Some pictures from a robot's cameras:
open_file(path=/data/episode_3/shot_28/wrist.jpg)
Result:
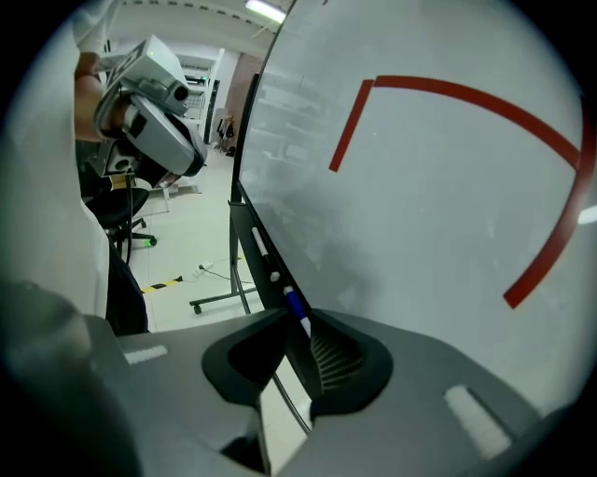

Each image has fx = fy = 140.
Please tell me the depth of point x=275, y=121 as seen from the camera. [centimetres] 18.3
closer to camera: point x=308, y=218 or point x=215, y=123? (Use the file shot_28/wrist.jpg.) point x=308, y=218
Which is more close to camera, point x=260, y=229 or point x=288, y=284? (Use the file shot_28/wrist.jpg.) point x=288, y=284
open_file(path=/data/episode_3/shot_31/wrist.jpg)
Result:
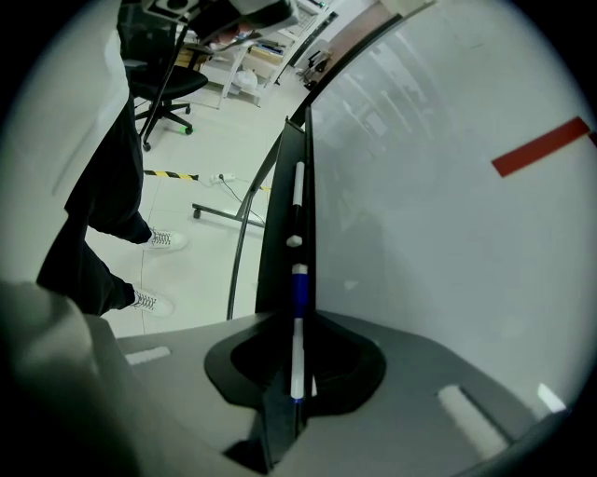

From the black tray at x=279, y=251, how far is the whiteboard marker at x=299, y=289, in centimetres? 3.8
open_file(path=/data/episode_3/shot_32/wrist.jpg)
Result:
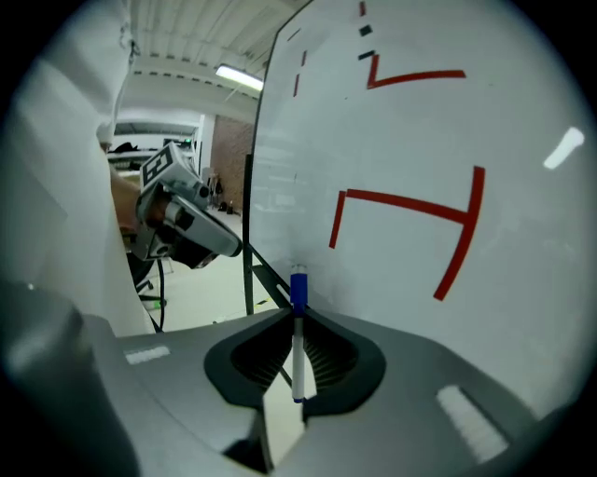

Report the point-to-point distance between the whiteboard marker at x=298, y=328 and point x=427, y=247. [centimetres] 13.6
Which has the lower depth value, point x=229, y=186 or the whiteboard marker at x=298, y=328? whiteboard marker at x=298, y=328
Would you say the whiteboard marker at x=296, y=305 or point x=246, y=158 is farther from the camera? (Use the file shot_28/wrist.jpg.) point x=246, y=158
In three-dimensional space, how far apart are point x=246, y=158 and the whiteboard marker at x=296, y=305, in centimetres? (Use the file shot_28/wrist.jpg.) 34.9
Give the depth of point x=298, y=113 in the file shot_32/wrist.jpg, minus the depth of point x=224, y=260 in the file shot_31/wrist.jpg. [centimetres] -57.4
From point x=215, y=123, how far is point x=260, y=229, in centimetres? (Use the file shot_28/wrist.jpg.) 581.7
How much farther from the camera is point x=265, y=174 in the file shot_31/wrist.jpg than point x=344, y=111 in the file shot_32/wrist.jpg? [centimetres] 35.3
